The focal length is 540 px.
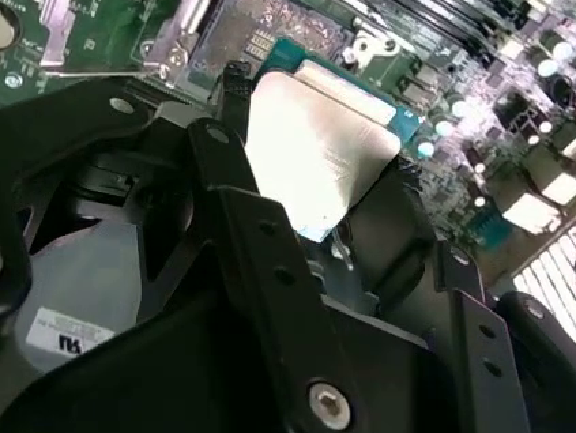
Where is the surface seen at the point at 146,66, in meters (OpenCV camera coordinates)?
(-0.066, -0.070, 0.247)

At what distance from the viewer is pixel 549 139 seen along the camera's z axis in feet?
0.895

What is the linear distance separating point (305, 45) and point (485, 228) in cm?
14.7

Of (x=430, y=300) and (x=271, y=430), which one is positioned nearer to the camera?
(x=271, y=430)

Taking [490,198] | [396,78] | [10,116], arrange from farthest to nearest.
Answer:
1. [490,198]
2. [396,78]
3. [10,116]

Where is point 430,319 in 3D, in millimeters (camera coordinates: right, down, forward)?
(26, 19, 102)

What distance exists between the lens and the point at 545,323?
0.111 metres

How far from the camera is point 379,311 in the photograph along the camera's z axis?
128 mm

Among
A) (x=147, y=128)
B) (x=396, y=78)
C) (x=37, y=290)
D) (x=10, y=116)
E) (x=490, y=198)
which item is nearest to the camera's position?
(x=10, y=116)

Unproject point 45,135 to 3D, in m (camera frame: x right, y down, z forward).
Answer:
(-0.039, -0.013, 0.084)

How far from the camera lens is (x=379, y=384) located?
8.0 centimetres

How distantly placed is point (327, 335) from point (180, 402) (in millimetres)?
20

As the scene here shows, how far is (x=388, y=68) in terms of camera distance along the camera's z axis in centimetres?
24.9

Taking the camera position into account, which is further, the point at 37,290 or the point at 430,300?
the point at 37,290

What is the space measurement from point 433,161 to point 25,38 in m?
0.208

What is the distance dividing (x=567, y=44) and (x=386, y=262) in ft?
0.538

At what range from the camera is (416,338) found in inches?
3.76

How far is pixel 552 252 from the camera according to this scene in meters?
0.269

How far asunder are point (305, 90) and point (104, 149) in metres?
0.059

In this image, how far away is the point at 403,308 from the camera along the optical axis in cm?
11.7

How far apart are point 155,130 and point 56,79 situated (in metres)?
0.172

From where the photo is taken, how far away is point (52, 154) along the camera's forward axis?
8.2 cm

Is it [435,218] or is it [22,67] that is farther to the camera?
[435,218]
